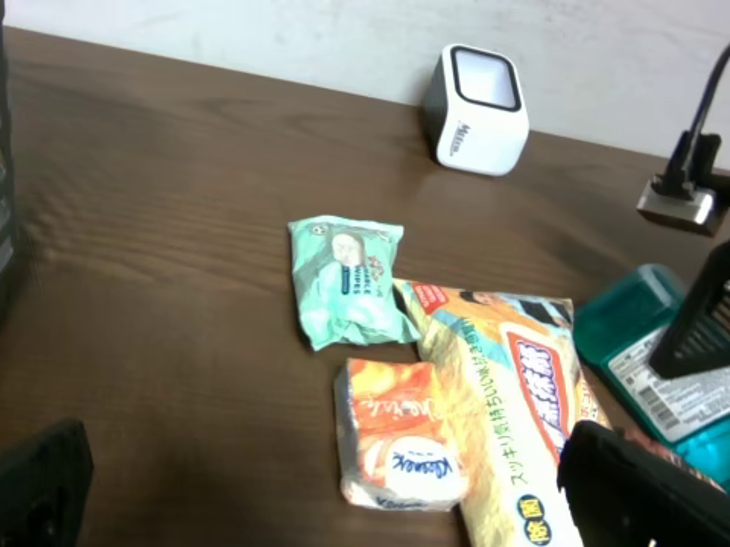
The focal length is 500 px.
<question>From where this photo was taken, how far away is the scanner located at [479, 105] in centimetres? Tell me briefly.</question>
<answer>The depth at the scanner located at [479, 105] is 47.4 cm.</answer>
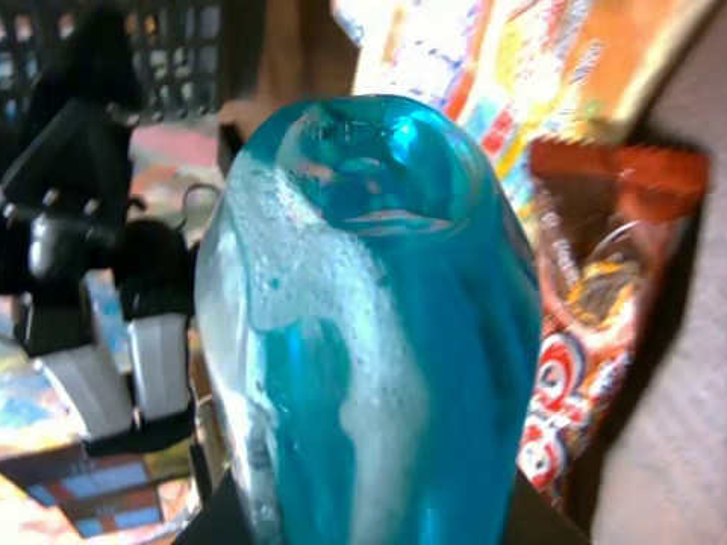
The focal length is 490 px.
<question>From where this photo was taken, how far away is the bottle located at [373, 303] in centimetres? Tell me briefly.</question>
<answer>The depth at the bottle located at [373, 303] is 6.8 cm.</answer>
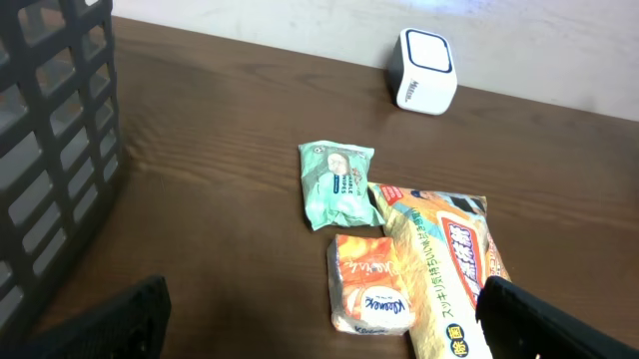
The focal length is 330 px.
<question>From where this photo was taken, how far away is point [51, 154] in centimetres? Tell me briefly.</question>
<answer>The depth at point [51, 154] is 15.5 cm.</answer>
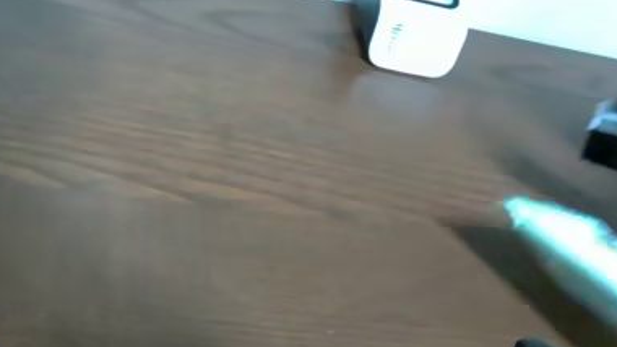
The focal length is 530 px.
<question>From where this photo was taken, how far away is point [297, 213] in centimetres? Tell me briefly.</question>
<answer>The depth at point [297, 213] is 33.7 cm.</answer>
